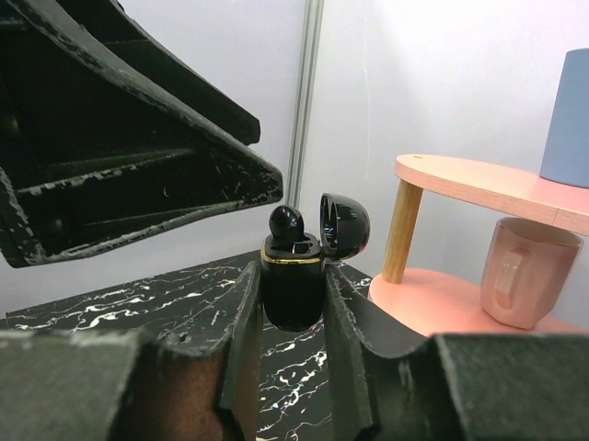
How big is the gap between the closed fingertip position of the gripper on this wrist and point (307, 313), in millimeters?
26

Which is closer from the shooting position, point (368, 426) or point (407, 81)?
point (368, 426)

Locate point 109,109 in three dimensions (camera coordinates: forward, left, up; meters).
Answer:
(0.101, 0.054, 0.033)

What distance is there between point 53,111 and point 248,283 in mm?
75

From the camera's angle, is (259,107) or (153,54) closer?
(153,54)

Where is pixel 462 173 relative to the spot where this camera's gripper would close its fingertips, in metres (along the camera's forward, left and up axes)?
(0.218, -0.170, 0.072)

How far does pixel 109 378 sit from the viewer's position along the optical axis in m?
0.033

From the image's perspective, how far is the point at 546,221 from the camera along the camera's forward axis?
0.277m

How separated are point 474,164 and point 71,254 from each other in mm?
432

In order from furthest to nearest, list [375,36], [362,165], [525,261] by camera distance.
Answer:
[362,165], [375,36], [525,261]

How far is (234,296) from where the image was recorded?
0.349ft

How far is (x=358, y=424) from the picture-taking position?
0.065 m

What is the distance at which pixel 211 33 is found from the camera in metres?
0.743

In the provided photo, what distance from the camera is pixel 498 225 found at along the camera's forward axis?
1.309 ft

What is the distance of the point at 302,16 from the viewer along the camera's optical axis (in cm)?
87.3

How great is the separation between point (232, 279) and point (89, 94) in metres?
0.745

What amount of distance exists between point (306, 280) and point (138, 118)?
7.3 cm

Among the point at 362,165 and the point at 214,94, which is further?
the point at 362,165

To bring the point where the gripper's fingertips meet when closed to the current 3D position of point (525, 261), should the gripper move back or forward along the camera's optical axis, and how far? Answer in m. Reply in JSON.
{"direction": "forward", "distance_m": 0.205}

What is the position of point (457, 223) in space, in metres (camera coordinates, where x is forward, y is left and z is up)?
(0.712, -0.317, 0.002)

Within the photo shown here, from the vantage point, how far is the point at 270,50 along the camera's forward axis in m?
0.847

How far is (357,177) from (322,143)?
0.141 meters

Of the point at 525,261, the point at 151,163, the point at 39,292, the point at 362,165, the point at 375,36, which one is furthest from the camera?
the point at 362,165

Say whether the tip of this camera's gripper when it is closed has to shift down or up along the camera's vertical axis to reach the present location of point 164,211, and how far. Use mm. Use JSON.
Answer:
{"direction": "up", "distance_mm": 24}

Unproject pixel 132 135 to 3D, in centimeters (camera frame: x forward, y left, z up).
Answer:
(10.7, 4.9, 2.7)

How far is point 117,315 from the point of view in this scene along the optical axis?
2.145 feet

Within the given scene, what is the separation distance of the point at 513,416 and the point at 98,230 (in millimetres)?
118
